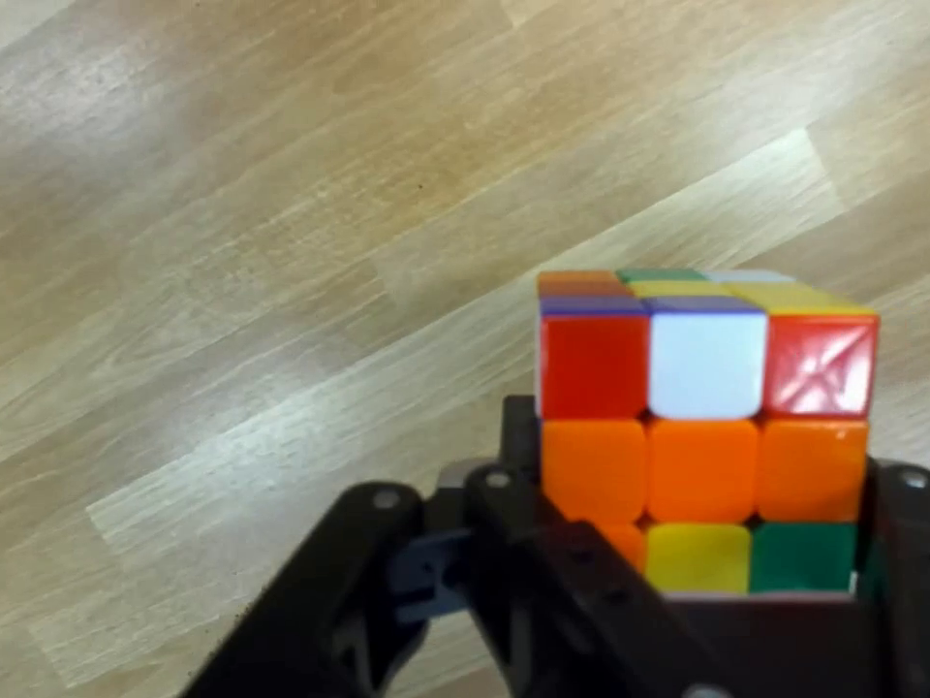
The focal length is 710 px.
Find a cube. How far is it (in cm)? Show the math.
Pixel: (707, 328)
Edge pixels: (648, 358), (764, 358)
Size in the image = 764 - 648 = 116 px
Real size ≈ 2.1 cm
Depth = focal length * real size / size in the image = 710 * 2.1 / 116 = 12.9 cm
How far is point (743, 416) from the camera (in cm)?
13.0
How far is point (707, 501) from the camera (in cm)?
13.3
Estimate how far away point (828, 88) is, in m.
0.201
